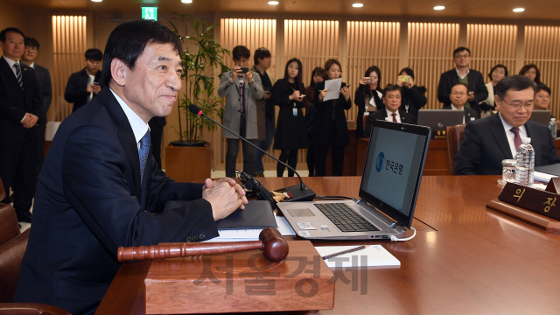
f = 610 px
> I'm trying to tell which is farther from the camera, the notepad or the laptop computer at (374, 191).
the laptop computer
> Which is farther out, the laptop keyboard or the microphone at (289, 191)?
the microphone
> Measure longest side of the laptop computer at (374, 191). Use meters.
0.42m
